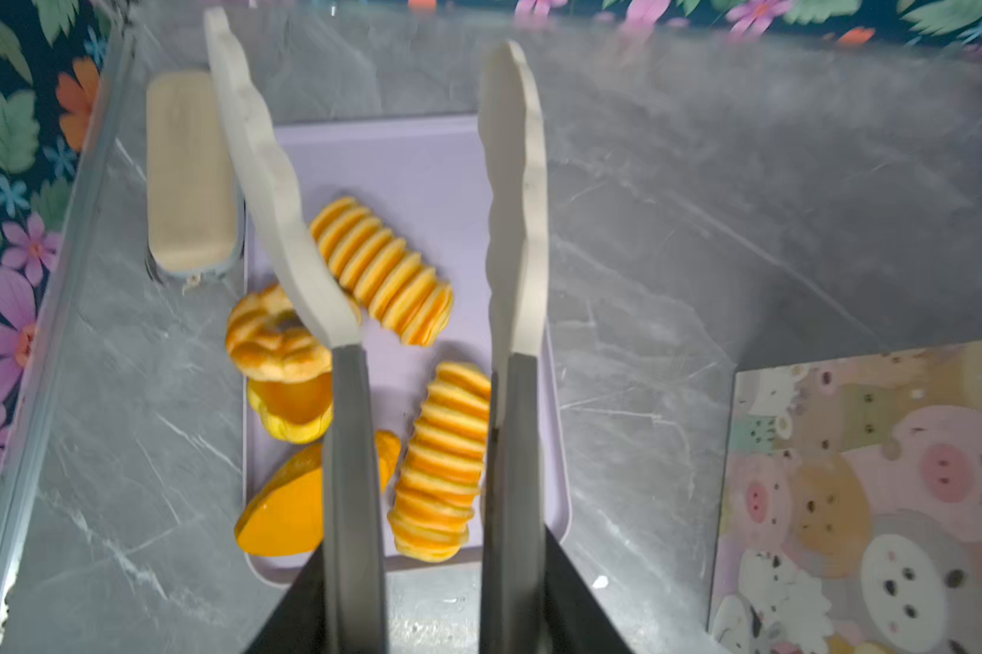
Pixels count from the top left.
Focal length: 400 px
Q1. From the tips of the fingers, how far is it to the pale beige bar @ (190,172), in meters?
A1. 0.365 meters

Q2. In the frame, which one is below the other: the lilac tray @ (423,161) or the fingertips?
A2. the fingertips

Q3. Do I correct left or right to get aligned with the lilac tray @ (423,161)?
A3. left

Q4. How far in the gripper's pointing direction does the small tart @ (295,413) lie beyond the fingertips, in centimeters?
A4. 16.5 centimeters

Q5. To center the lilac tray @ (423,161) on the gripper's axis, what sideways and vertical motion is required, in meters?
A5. 0.011 meters to the left, 0.041 meters up

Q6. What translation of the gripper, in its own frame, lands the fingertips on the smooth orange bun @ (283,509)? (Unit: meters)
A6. 0.110 meters to the left, 0.157 meters down, 0.136 meters forward

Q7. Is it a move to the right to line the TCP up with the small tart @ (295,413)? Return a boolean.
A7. false

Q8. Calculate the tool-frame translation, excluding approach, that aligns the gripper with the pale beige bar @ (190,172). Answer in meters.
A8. 0.209 meters to the left, 0.039 meters up

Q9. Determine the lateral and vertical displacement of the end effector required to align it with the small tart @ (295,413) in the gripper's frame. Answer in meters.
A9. 0.101 meters to the left, 0.099 meters down

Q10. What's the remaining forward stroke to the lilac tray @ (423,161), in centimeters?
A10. 35.4 centimeters

